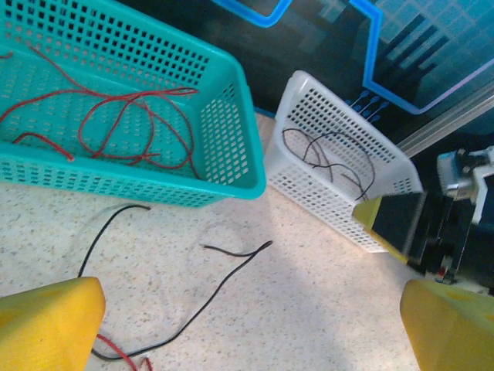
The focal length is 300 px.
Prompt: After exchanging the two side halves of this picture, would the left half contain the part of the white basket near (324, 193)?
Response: yes

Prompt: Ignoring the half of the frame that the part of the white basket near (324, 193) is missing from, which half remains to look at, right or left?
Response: right

